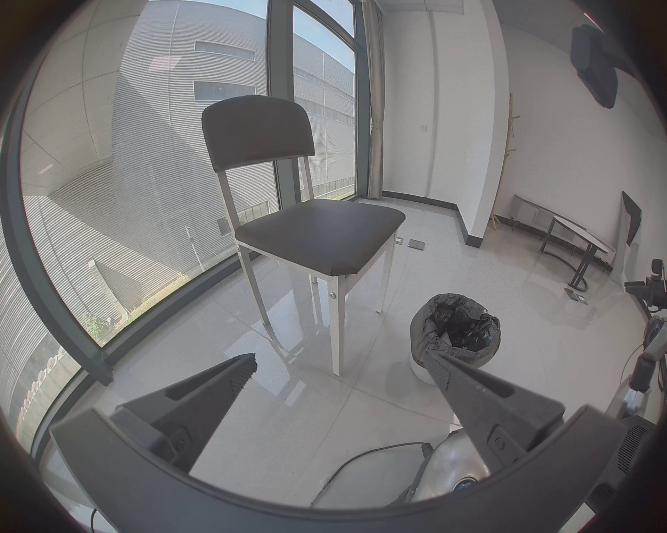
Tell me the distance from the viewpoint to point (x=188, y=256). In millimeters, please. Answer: approximately 803 millimeters
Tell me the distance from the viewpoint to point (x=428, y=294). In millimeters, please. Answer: approximately 852 millimeters
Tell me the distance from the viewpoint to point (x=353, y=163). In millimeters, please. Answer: approximately 2167 millimeters
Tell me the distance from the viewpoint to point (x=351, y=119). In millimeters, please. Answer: approximately 1827 millimeters
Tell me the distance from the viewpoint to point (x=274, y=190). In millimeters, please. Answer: approximately 1226 millimeters
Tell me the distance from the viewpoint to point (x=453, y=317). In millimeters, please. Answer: approximately 513 millimeters
